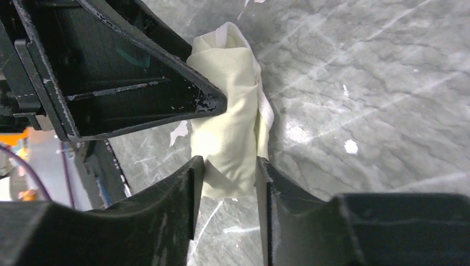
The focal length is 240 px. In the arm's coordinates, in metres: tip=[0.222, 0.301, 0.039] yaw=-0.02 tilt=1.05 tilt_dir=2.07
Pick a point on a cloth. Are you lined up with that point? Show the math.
Cloth: pixel (230, 135)
Going straight down, the gripper lands at: (230, 162)
Offset right in the image ≈ 0.005 m
Offset up in the image ≈ 0.017 m
Image right, in the arm's axes = (cos(yaw), sin(yaw)) = (cos(-0.02), sin(-0.02)) = (1.000, -0.020)
Image up, in the arm's axes = (-sin(yaw), cos(yaw)) = (0.020, 1.000)
Move = offset right × image right + offset up × image up = 0.005 × (1.000, -0.020) + 0.017 × (0.020, 1.000) = (0.005, 0.017) m
Goal = tip + move = (0.222, 0.301) + (0.005, 0.017) = (0.227, 0.318) m
Distance to move = √(0.005² + 0.017²) = 0.018 m
Lined up (within 0.02 m)? 0.018 < 0.02, so yes
